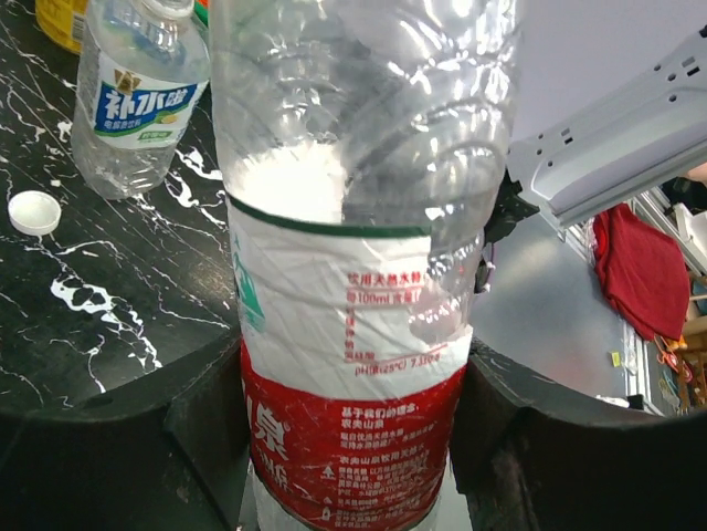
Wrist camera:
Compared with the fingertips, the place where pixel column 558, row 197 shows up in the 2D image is higher.
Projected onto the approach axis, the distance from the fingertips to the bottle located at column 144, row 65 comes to 17.0 cm.
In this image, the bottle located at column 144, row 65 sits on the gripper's left.
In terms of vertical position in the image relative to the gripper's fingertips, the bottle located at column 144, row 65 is further up.
